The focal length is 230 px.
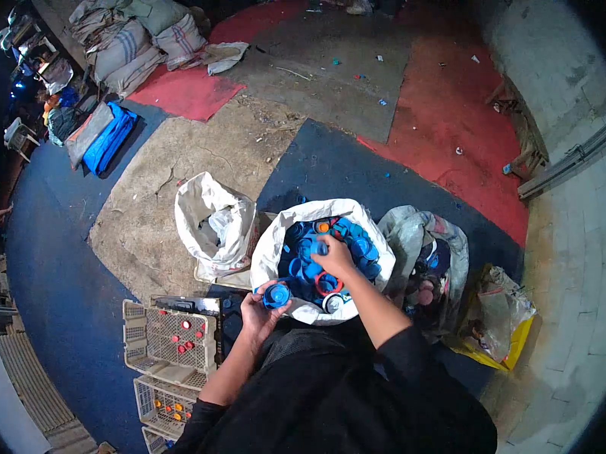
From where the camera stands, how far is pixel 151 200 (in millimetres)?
1545

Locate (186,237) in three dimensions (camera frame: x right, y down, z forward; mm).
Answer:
(-394, 35, 721)

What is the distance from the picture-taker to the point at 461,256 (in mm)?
803

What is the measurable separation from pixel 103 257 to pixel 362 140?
7.788 feet

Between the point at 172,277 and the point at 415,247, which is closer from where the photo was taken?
the point at 415,247

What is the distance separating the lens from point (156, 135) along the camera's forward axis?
1615 millimetres

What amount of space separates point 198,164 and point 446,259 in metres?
1.739

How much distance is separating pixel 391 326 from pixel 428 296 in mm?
479

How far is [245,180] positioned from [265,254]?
3.555 feet

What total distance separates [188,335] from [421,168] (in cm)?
195.7

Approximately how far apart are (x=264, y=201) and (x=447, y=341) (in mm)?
1327

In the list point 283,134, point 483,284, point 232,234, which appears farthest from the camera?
point 283,134

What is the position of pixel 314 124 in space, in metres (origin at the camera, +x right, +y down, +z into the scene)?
(0.098, -0.819, 1.733)

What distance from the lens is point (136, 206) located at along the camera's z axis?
1.513 metres

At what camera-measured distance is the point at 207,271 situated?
1.088 meters

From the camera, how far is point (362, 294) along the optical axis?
49.2 cm

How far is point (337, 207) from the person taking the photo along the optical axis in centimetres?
64.9

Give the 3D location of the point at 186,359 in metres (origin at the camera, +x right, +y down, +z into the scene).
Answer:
(-0.567, 0.658, 0.903)

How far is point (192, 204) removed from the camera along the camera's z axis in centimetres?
82.6

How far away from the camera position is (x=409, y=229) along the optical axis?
765 mm

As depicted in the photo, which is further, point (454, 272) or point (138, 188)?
point (138, 188)

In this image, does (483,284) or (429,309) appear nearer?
(429,309)

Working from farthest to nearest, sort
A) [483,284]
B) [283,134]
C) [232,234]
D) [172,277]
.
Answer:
[283,134], [172,277], [483,284], [232,234]
